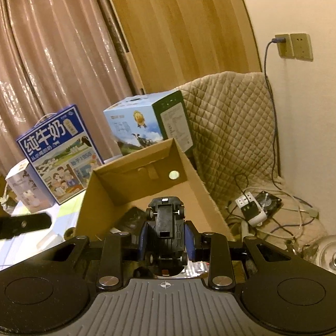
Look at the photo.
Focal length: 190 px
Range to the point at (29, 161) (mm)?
506
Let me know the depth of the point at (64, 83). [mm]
1289
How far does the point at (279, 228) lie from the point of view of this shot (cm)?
62.0
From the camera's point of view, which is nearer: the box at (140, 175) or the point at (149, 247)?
point at (149, 247)
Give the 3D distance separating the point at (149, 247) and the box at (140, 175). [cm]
35.1
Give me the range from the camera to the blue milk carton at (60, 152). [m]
0.550
